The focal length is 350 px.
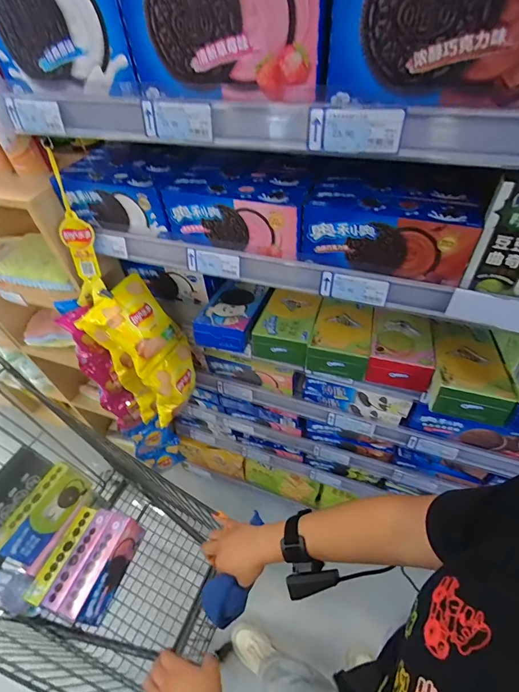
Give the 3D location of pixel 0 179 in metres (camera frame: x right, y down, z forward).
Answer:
(-0.470, -0.302, 0.642)

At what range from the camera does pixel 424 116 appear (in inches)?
12.95

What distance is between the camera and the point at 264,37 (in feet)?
1.12

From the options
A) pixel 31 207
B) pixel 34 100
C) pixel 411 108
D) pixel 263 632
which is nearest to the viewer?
pixel 411 108

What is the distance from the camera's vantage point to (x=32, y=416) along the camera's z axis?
91.3 cm

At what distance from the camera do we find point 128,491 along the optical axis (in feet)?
3.39

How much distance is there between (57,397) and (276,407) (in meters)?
0.93

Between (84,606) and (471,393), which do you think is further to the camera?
(84,606)

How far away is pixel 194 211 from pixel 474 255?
0.38 m

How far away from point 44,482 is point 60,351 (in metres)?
0.37

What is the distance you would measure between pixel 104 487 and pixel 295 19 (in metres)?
1.14

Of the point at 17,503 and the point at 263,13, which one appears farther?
the point at 17,503

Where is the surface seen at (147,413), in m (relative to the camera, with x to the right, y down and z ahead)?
(-0.254, 0.152, 0.800)

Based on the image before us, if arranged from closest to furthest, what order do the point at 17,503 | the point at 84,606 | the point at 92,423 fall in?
1. the point at 84,606
2. the point at 17,503
3. the point at 92,423

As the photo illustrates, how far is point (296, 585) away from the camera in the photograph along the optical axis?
18.93 inches

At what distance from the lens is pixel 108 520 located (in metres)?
0.89

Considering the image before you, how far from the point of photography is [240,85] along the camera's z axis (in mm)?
381

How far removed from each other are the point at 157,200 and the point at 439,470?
816mm

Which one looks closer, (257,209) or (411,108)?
(411,108)

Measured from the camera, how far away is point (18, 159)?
0.62 meters

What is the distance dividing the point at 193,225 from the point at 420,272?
0.34 meters

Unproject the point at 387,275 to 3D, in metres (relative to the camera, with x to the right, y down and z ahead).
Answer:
(0.174, -0.096, 0.477)

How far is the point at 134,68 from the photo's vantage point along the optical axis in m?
0.41
